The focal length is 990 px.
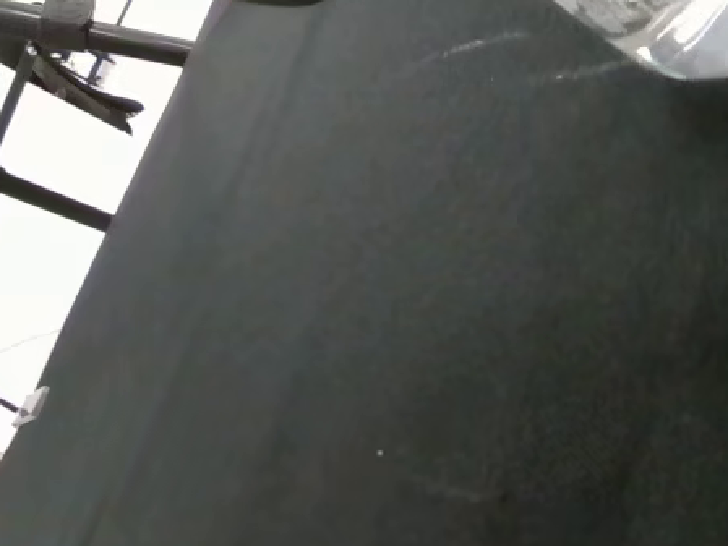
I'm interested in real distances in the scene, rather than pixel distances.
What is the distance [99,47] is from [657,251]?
0.600 meters

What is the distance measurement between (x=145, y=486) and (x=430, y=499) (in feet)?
0.543

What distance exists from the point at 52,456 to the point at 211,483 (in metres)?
0.210

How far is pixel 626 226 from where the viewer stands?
0.518 ft

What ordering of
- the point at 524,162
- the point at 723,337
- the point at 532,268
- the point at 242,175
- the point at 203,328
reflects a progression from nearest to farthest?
1. the point at 723,337
2. the point at 532,268
3. the point at 524,162
4. the point at 203,328
5. the point at 242,175

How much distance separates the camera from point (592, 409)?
145 millimetres

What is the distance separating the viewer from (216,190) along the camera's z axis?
16.33 inches

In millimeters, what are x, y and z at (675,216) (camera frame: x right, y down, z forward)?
(47, -9, 148)

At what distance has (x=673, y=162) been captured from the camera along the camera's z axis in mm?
154

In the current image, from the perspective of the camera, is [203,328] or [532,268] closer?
[532,268]

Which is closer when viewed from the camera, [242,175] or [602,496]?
[602,496]

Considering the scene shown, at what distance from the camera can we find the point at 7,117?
0.741m

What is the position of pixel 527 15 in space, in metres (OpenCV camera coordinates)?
(0.038, -0.060, 0.227)

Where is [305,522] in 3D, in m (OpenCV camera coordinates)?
(-0.012, 0.052, 0.208)

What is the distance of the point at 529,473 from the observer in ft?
0.494

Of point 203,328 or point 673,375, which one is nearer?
point 673,375

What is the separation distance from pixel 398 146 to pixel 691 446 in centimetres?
15.0

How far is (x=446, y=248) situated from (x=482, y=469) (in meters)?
0.060

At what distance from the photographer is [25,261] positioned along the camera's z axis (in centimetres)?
308.2

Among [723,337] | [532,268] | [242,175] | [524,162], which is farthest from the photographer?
[242,175]

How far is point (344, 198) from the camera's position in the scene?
27.7cm

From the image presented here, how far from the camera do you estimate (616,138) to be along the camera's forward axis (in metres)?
0.172

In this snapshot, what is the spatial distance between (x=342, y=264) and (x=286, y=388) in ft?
0.114
